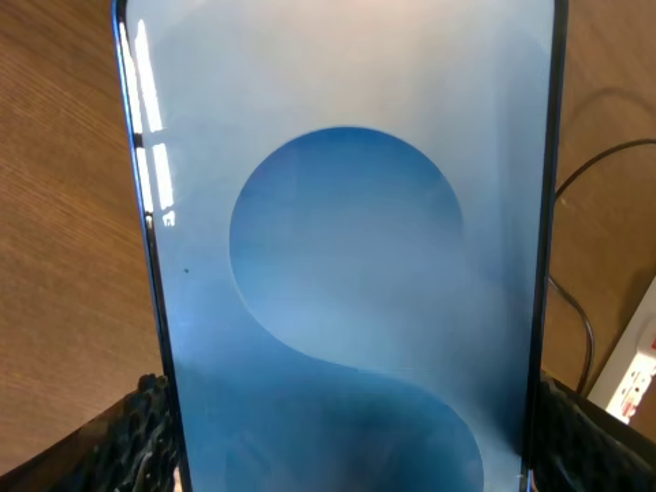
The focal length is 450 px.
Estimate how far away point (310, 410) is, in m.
0.093
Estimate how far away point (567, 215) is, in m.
0.436
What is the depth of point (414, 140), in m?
0.082
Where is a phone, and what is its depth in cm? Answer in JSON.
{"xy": [345, 122], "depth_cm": 8.0}
